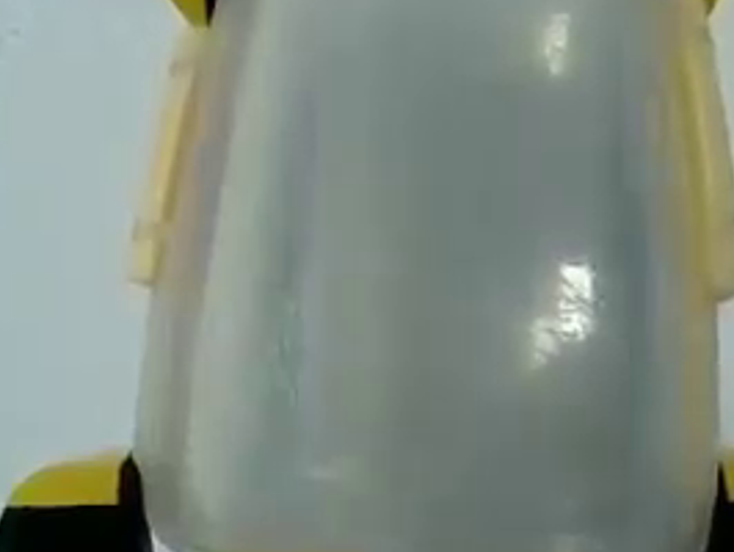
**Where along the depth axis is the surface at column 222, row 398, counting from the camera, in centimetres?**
10.3 cm.

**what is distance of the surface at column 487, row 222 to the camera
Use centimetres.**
9.5 cm.

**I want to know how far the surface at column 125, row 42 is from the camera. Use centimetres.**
23.3 cm.

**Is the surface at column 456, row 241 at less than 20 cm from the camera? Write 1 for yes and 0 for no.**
1

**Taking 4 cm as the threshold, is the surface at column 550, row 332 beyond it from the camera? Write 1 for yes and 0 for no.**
1

